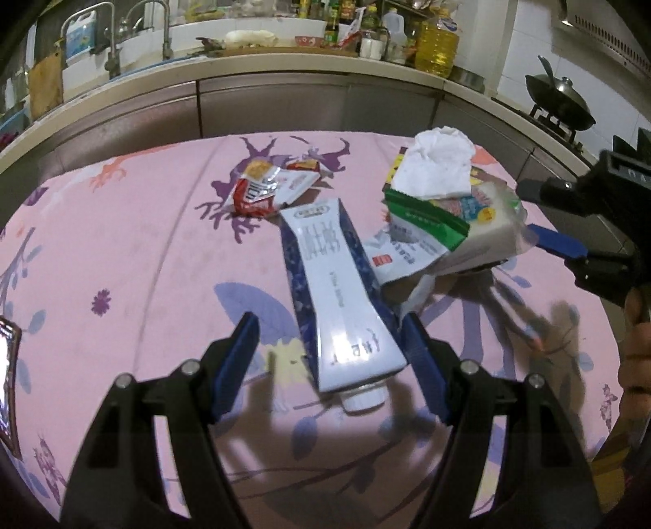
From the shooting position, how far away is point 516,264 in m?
0.231

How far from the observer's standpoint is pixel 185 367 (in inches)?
2.77

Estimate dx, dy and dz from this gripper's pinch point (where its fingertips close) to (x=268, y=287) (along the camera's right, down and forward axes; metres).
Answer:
(-0.045, -0.012, 0.051)

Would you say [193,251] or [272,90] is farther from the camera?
[272,90]

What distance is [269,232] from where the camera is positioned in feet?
0.712

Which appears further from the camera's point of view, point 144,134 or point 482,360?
point 144,134

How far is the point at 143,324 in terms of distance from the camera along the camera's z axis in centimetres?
14.5

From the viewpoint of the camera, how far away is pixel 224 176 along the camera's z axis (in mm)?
267

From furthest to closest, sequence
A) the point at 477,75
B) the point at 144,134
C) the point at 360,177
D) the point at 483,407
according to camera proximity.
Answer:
the point at 477,75, the point at 144,134, the point at 360,177, the point at 483,407

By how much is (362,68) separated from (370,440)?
0.713 m

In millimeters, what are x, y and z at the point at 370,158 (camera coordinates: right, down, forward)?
(58, -138, 330)

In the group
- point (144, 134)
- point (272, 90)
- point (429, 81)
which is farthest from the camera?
point (429, 81)

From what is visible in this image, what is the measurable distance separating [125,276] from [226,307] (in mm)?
106

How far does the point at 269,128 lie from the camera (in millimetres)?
538

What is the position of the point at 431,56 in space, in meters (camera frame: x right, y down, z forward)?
(0.419, -0.822, 0.714)

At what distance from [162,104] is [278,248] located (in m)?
0.460

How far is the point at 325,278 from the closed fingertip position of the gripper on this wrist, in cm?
2.4

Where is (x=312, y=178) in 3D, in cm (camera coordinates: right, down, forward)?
(-1.6, -7.7, 23.6)

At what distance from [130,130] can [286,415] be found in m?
0.586

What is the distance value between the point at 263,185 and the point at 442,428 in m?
0.247

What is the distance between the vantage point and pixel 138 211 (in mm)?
217

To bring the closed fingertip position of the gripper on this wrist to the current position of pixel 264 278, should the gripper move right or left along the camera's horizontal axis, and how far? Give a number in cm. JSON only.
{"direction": "left", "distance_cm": 4.9}

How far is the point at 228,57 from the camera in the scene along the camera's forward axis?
36.2 cm

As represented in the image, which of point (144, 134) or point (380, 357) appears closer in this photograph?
point (380, 357)

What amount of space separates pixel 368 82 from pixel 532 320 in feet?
2.178

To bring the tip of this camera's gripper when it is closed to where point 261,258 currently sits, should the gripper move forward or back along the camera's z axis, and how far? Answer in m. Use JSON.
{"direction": "forward", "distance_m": 0.067}

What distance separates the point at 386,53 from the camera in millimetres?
711
